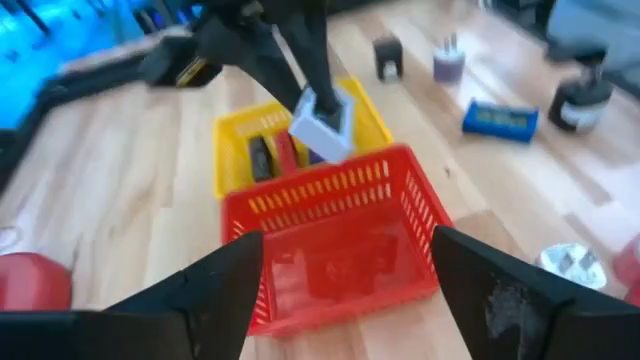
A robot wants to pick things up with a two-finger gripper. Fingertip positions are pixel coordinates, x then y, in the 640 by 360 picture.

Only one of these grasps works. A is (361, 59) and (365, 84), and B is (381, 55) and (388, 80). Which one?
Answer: B

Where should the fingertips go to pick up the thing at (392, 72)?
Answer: [[367, 70], [410, 63]]

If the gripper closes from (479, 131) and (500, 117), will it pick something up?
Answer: No

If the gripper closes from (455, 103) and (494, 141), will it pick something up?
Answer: No

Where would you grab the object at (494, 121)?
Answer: [[495, 147], [502, 105]]

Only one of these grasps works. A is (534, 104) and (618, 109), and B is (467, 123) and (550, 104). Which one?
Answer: A

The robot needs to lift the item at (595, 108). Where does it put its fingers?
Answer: [[531, 112], [621, 105]]

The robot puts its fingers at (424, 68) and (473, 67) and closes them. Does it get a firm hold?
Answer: Yes

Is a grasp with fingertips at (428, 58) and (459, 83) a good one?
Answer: Yes

